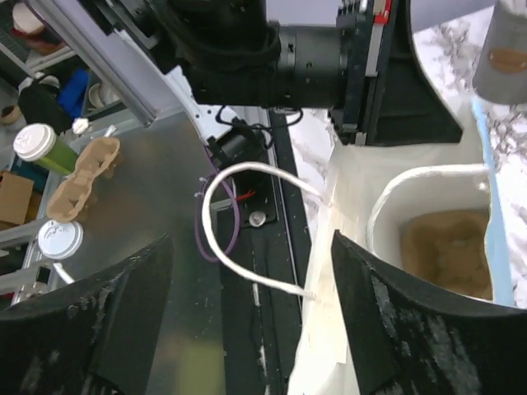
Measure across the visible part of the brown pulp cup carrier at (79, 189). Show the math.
Actual size ≈ 22.5 cm
Edges: (60, 221), (112, 137)
Apparent size = √((112 - 60)² + (221 - 137)²) = 99 px
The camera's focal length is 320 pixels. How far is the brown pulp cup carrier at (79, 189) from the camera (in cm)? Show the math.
Distance from the camera = focal length · actual size / apparent size = 320 · 22.5 / 99 = 72.7 cm
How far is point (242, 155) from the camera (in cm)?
49.9
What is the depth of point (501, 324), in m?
0.044
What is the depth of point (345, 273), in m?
0.123
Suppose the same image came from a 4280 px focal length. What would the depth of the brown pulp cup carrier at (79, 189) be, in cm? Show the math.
Distance from the camera = focal length · actual size / apparent size = 4280 · 22.5 / 99 = 972.7 cm
